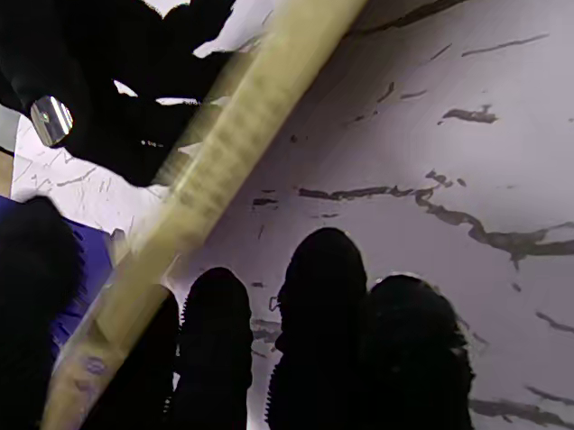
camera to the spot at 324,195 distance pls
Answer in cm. About 17 cm.
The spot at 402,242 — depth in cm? About 14 cm.
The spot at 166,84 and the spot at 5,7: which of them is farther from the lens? The spot at 166,84.
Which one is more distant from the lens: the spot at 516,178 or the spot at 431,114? The spot at 431,114.
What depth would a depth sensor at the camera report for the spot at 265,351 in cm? About 17 cm.
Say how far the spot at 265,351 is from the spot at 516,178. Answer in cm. About 9 cm.
